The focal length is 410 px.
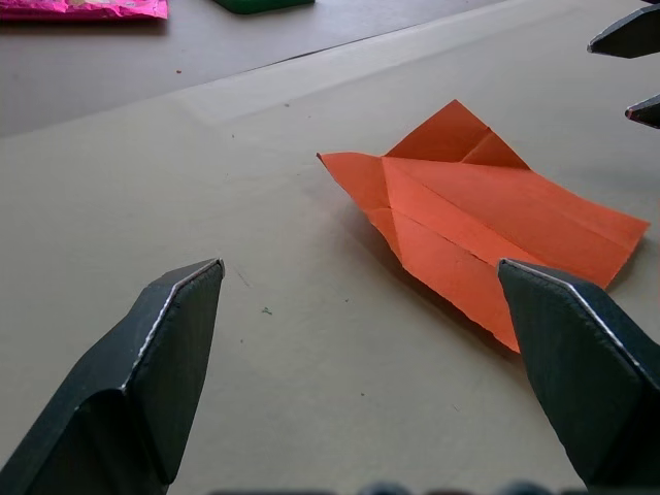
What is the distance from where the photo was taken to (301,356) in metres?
0.167

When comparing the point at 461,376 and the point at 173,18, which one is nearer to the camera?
the point at 461,376

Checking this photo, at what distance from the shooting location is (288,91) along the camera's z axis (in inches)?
12.04

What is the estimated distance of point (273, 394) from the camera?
15.5cm

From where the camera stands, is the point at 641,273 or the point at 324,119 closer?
the point at 641,273

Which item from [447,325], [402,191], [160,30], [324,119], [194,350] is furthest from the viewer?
[160,30]

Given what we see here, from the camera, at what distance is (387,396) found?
0.515 ft

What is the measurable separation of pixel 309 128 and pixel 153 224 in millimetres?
123

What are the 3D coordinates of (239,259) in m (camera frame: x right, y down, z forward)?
(-0.043, 0.006, 0.194)

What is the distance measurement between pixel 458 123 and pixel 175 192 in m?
0.175

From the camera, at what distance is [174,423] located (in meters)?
0.070

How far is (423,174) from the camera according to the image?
9.59 inches

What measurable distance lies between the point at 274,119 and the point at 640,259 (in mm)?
234

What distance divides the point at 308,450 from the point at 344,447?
0.51 inches

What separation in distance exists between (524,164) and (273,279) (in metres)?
0.177

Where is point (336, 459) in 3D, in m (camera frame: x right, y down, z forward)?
(0.002, 0.074, 0.140)

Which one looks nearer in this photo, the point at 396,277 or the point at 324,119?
the point at 396,277

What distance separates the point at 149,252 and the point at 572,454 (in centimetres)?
17.9

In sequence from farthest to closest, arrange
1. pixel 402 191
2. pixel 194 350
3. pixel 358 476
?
pixel 402 191 → pixel 358 476 → pixel 194 350

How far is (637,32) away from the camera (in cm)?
24.8

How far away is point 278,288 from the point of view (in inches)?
7.37

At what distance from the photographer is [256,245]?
0.199 metres

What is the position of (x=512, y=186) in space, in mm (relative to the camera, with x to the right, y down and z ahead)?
(108, -36, 241)
